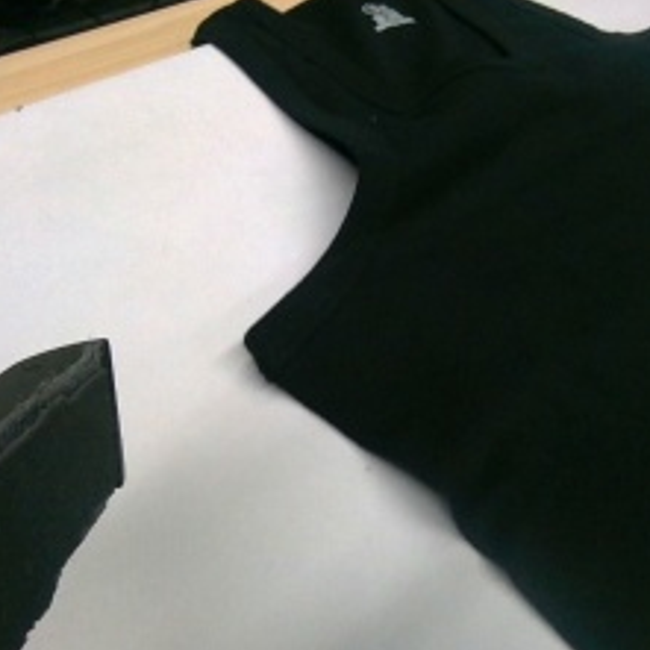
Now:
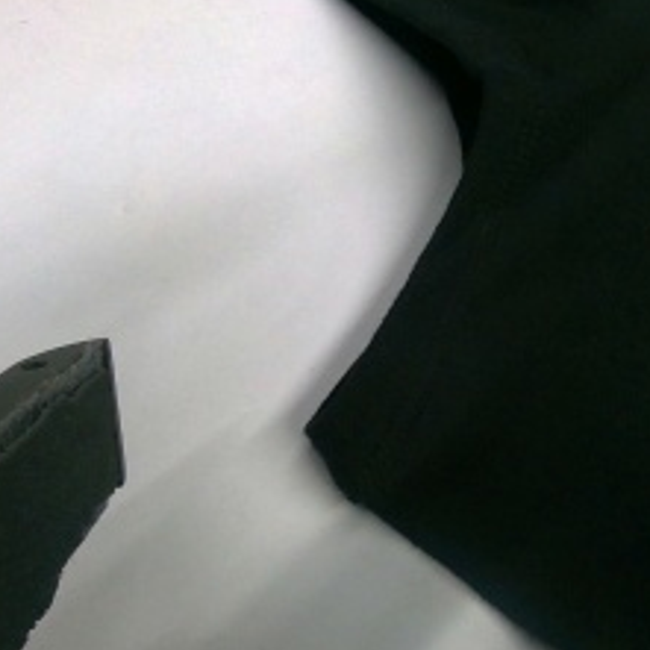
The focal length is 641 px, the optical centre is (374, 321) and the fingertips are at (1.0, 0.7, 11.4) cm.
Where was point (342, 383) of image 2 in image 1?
[267, 315]
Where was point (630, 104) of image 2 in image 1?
[491, 169]
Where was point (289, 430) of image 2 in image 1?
[227, 335]
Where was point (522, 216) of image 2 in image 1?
[394, 234]
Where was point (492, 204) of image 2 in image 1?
[371, 226]
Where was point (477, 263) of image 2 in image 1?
[358, 258]
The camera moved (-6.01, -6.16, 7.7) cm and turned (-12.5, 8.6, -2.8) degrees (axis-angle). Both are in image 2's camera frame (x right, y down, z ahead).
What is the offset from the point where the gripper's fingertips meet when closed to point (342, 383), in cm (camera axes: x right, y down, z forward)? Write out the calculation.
Same point in image 1: (267, 315)
Lens distortion: small
Without the rotation = (267, 315) rotated by (12.5, -8.6, 2.8) degrees = (164, 161)
Parallax in y = 161 - 383 = -222 px
Pixels from centre = 161 - 321 = -160 px
Depth = (focal length × move down - pixels from centre × move ahead) / parallax = (641 × (-6.16) - (-160) × 7.7) / (-222) = (-3948.56 - (-1232)) / (-222) = -2716.56 / (-222) = 12.2 cm
Right of the camera = (x - centre x) × depth / focal length = (342 - 374) × 12.2 / 641 = -0.6 cm
Down from the camera = (y - centre y) × depth / focal length = (383 - 321) × 12.2 / 641 = 1.2 cm
From the fingertips = (right, down, depth) - fingertips = (-0.6, 1.2, 12.2) - (1.0, 0.7, 11.4) = (-1.6, 0.5, 0.8) cm
Between the fingers? maybe
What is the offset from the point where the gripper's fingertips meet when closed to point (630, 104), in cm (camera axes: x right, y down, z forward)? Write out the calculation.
Same point in image 1: (491, 169)
Lens distortion: small
Without the rotation = (491, 169) rotated by (12.5, -8.6, 2.8) degrees = (410, 19)
Parallax in x = 410 - 630 = -220 px
Pixels from centre = 410 - 374 = 36 px
Depth = (focal length × move right - pixels from centre × move ahead) / parallax = (641 × (-6.01) - 36 × 7.7) / (-220) = (-3852.41 - 277.2) / (-220) = -4129.61 / (-220) = 18.8 cm
Right of the camera = (x - centre x) × depth / focal length = (630 - 374) × 18.8 / 641 = 7.5 cm
Down from the camera = (y - centre y) × depth / focal length = (104 - 321) × 18.8 / 641 = -6.4 cm
From the fingertips = (right, down, depth) - fingertips = (7.5, -6.4, 18.8) - (1.0, 0.7, 11.4) = (6.5, -7.1, 7.4) cm
Between the fingers? no
